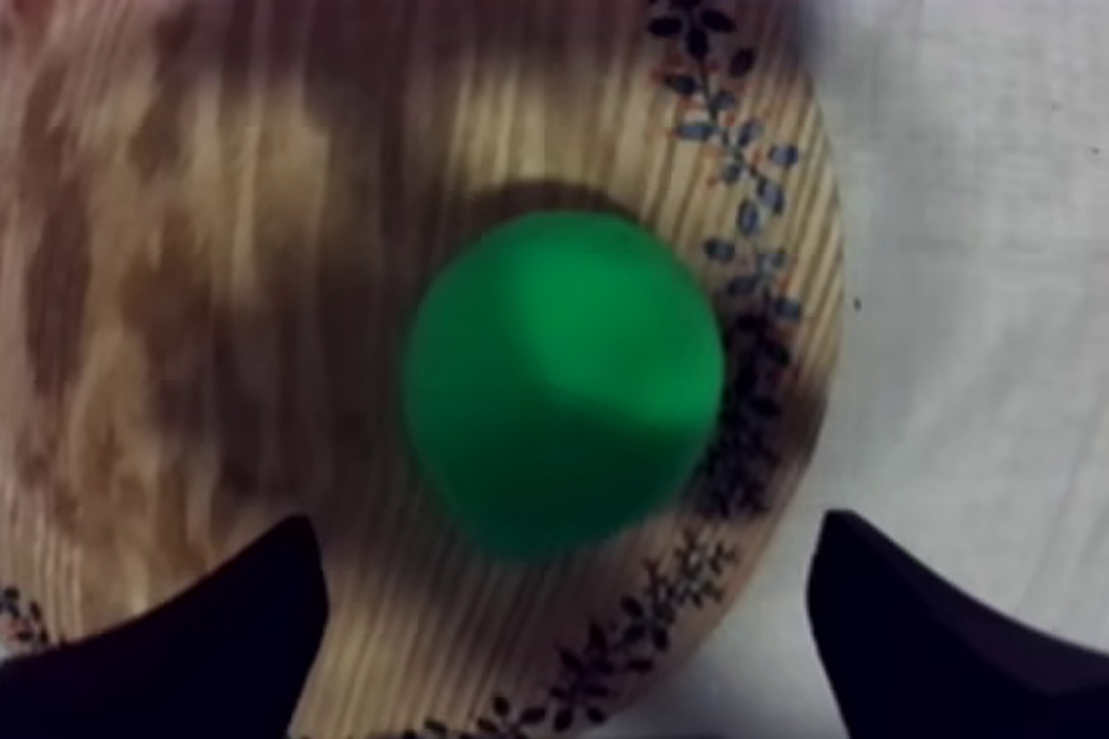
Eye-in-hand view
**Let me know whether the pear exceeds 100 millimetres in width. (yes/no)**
No

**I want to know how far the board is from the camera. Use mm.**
Approximately 171 millimetres.

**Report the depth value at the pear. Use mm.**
Its depth is about 125 millimetres.

